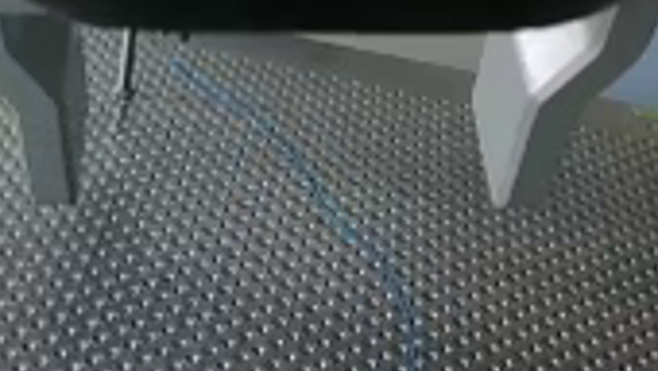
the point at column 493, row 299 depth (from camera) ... 84.4 centimetres.
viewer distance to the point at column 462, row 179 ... 95.6 centimetres.
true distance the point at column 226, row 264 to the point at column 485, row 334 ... 18.0 centimetres.
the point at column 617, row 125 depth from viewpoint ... 107.1 centimetres.
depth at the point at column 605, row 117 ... 108.0 centimetres.
